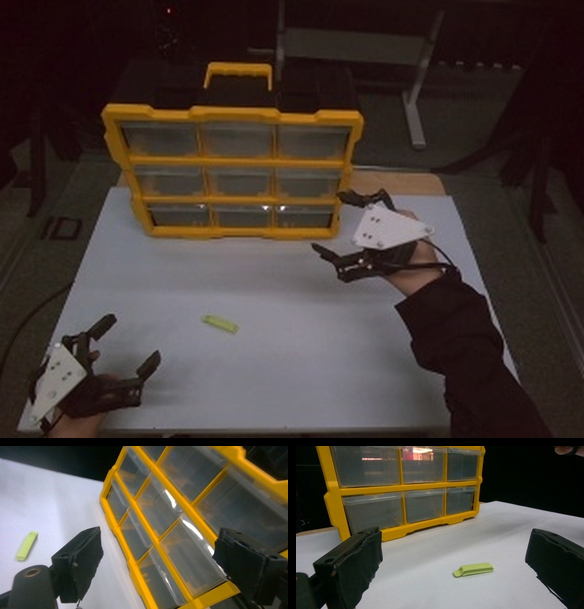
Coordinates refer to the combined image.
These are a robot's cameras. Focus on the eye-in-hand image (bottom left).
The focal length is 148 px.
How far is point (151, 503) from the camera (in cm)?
31.4
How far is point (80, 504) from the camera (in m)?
0.425
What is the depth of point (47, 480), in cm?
42.1
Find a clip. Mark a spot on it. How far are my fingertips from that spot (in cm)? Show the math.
Where the fingertips would meet: at (155, 538), depth ≈ 11.2 cm
Clip: at (26, 545), depth ≈ 26.8 cm
Forward = object depth − fingertip depth = 26.8 − 11.2 = 15.6 cm
Right of the fingertips ≈ -22.2 cm
Down from the fingertips ≈ 2.4 cm
Distance = √(forward² + right² + down²) = √(15.6² + (-22.2)² + 2.4²) = 27.2 cm
